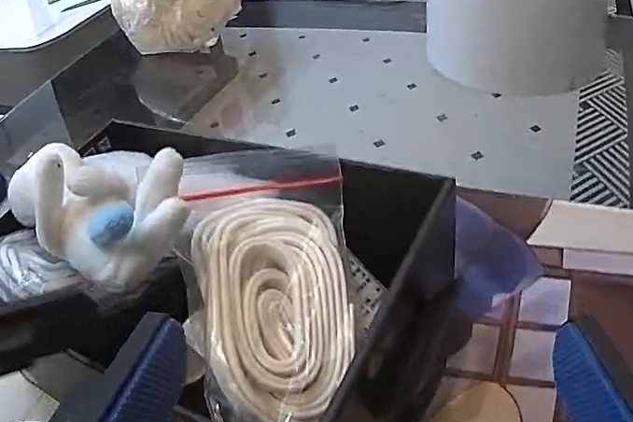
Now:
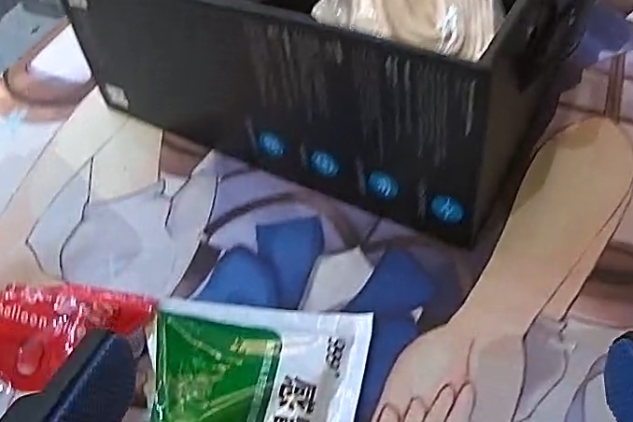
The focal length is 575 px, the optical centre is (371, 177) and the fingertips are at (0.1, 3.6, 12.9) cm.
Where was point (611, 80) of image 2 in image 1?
[503, 331]
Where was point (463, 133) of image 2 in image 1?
out of view
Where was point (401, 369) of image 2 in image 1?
out of view
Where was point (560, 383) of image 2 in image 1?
out of view
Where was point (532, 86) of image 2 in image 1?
[392, 405]
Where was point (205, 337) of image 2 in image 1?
out of view
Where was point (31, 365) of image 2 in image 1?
out of view
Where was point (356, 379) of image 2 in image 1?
out of view
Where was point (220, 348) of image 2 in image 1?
out of view
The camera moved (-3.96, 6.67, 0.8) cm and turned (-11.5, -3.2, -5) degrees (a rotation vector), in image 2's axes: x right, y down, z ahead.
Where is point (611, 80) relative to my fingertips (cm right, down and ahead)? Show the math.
Match in image 1: (503, 331)
Lens distortion: too large to triangulate
Estimated depth ≈ 23.5 cm
Right of the camera ≈ 10.6 cm
Down from the camera ≈ -4.3 cm
From the fingertips = (right, down, depth) - fingertips = (10.6, -4.3, 23.5) - (0.1, 3.6, 12.9) = (10.5, -7.9, 10.6) cm
Between the fingers? no
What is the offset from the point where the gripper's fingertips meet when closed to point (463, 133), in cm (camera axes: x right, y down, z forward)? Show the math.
Match in image 1: out of view, so can't triangulate
Estimated depth ≈ 14.6 cm
Right of the camera = (x - centre x) × depth / focal length = (463 - 371) × 14.6 / 575 = 2.3 cm
Down from the camera = (y - centre y) × depth / focal length = (133 - 177) × 14.6 / 575 = -1.1 cm
From the fingertips = (right, down, depth) - fingertips = (2.3, -1.1, 14.6) - (0.1, 3.6, 12.9) = (2.2, -4.7, 1.7) cm
Between the fingers? no
